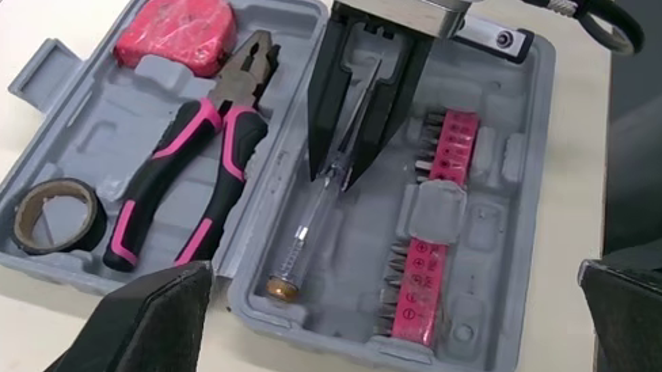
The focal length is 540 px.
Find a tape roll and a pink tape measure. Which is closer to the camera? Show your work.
Tape roll: pixel (59, 215), depth ≈ 25.2 cm
Pink tape measure: pixel (174, 26), depth ≈ 30.3 cm
Depths: 25.2 < 30.3
Closer: tape roll
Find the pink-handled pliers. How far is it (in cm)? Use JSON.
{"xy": [171, 162], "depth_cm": 26.0}
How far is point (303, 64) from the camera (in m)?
0.286
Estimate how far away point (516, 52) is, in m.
0.238
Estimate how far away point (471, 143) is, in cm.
26.2
